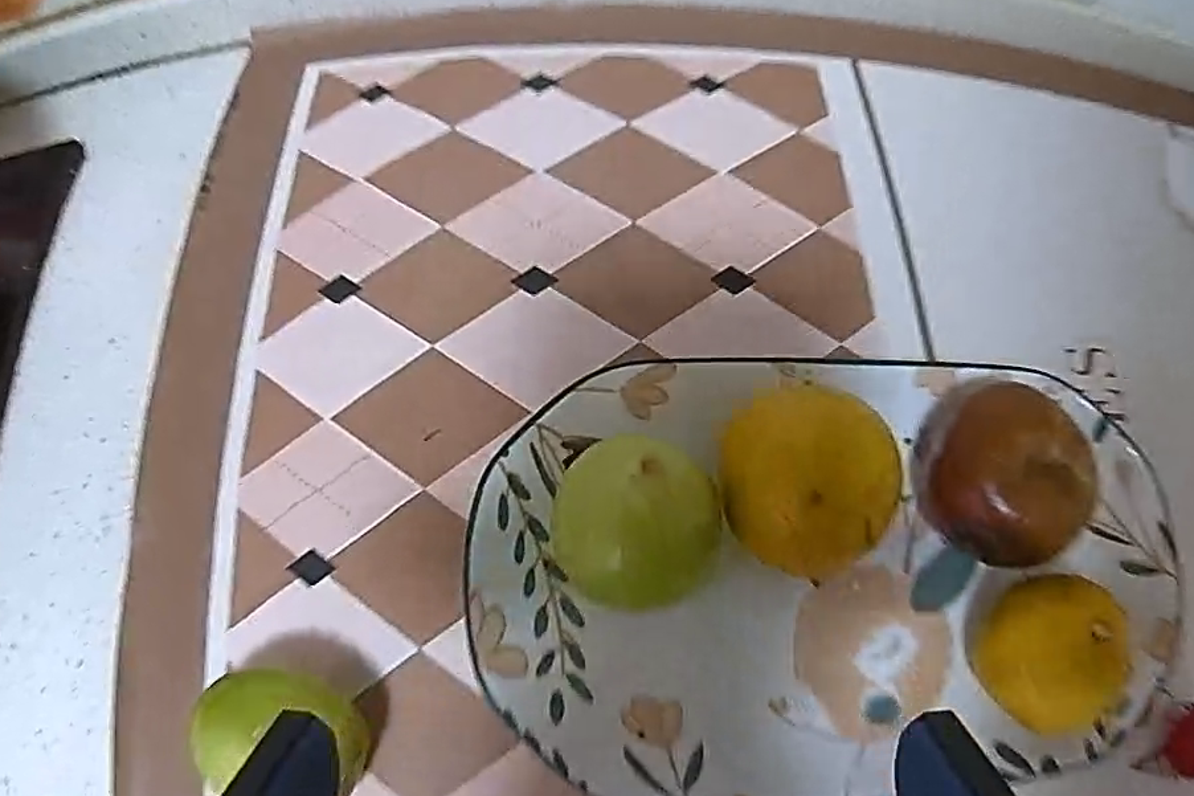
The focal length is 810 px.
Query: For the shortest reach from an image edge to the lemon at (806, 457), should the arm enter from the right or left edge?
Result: right
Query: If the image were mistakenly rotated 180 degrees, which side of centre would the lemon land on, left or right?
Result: left
